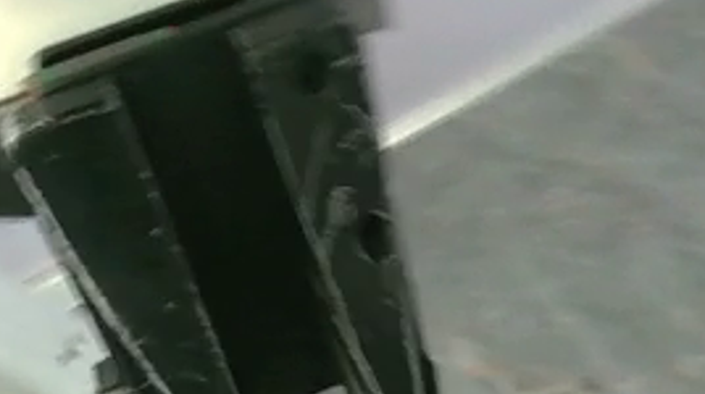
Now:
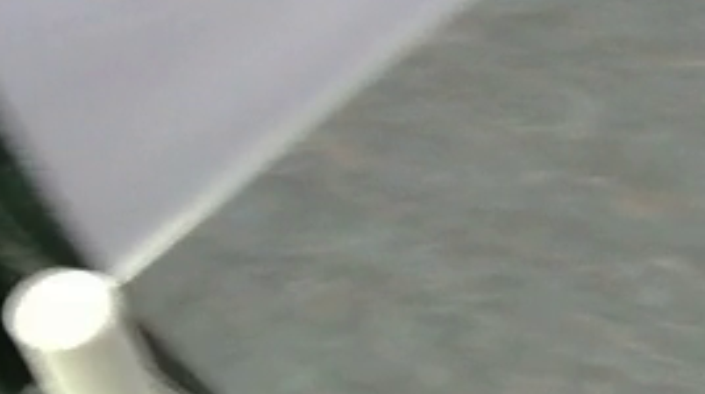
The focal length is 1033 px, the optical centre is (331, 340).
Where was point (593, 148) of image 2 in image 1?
out of view
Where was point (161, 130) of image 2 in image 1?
[450, 3]
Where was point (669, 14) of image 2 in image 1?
out of view
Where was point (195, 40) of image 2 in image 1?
out of view
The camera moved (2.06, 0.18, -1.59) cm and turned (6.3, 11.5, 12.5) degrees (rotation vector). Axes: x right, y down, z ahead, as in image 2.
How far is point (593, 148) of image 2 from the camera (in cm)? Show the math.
In image 1: out of view, so can't triangulate
Estimated depth ~ 75.8 cm
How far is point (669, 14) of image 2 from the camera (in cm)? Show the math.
In image 1: out of view, so can't triangulate
Estimated depth ~ 79.3 cm
